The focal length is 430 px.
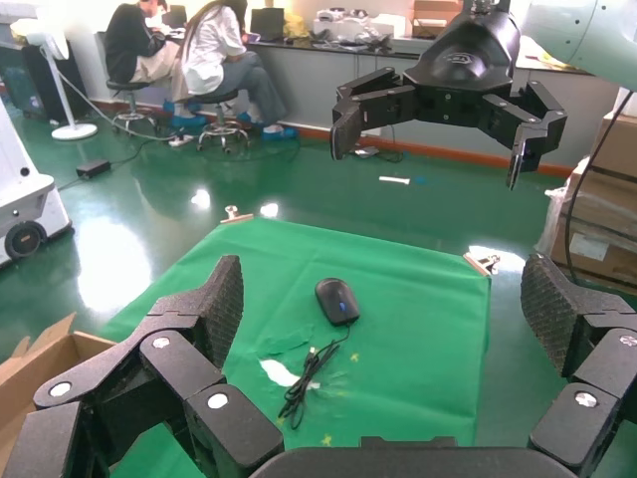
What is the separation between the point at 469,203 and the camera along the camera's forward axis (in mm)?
2436

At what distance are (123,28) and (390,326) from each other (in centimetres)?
316.0

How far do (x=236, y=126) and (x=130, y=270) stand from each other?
1.721 meters

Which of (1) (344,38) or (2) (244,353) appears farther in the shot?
(1) (344,38)

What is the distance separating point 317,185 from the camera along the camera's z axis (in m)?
2.643

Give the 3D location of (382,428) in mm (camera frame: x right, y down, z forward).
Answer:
(84, 248, 556)

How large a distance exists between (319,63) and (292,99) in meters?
0.355

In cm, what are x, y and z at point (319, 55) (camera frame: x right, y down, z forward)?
(1.6, -129.1, 306.2)

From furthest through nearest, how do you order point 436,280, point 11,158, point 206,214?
point 206,214 → point 11,158 → point 436,280

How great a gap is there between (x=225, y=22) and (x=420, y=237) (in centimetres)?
195.9

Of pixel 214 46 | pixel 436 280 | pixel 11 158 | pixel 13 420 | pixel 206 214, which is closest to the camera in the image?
pixel 13 420

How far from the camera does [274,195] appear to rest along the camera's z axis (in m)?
2.519

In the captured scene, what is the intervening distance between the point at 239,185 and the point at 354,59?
1.225 meters

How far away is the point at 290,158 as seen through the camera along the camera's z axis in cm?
297.6

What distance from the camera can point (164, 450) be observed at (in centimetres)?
54.3

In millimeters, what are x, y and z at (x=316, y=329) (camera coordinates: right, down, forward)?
(-3, 148, 715)

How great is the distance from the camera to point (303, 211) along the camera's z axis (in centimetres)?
237.9

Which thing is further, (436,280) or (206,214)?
(206,214)

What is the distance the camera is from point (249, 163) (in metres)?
2.874

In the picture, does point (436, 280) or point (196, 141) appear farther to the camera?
point (196, 141)

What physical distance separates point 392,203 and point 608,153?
1.216 meters

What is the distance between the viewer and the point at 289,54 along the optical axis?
314.1cm

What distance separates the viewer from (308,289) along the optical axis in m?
0.798
